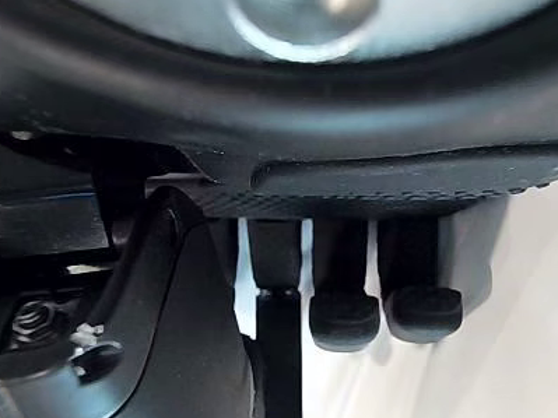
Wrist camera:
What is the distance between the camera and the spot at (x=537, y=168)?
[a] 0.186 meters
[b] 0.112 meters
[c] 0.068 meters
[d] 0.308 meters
c
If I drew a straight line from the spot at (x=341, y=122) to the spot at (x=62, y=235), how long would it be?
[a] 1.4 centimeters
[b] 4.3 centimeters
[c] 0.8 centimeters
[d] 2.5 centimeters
b
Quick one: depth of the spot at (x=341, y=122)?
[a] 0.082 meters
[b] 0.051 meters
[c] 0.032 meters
b
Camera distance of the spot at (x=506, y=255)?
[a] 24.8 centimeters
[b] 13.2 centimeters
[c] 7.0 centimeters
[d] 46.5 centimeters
b
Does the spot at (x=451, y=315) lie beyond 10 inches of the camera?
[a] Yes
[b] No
b
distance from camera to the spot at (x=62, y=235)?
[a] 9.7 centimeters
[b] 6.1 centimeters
b
